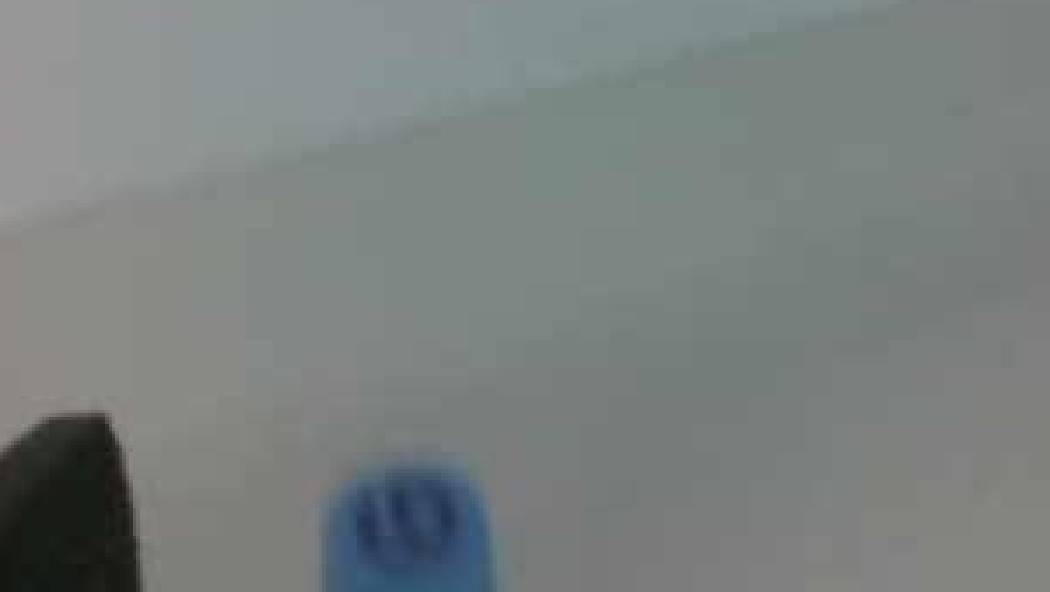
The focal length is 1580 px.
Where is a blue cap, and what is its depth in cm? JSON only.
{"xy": [407, 520], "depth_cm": 30.6}
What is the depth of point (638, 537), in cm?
52.4
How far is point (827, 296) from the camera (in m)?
0.640
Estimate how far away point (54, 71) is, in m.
0.605
